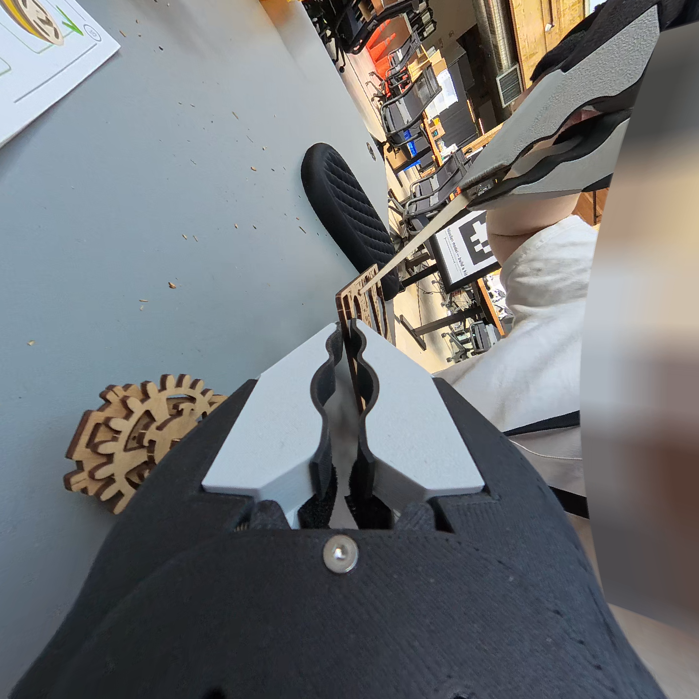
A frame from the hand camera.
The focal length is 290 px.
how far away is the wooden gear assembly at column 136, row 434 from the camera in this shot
approx. 9 cm

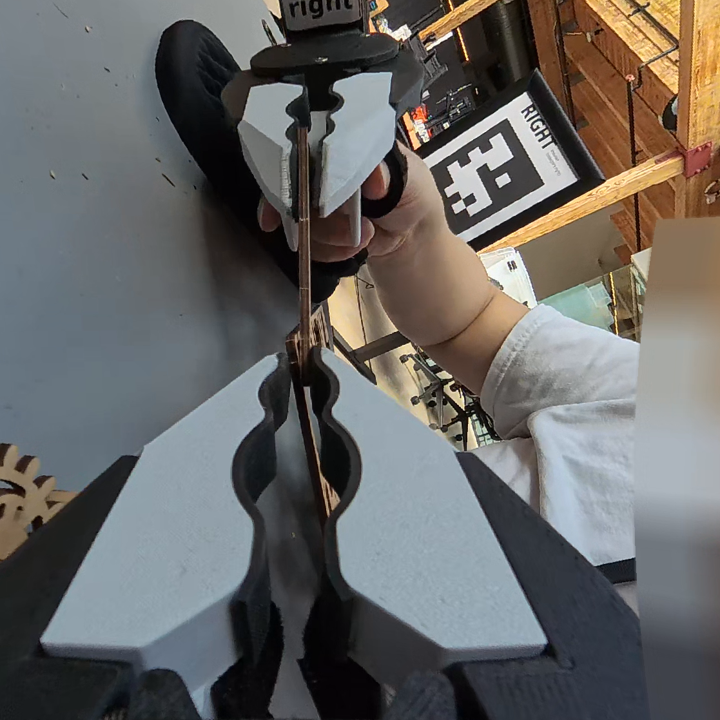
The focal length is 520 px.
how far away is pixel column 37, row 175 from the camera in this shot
approx. 16 cm

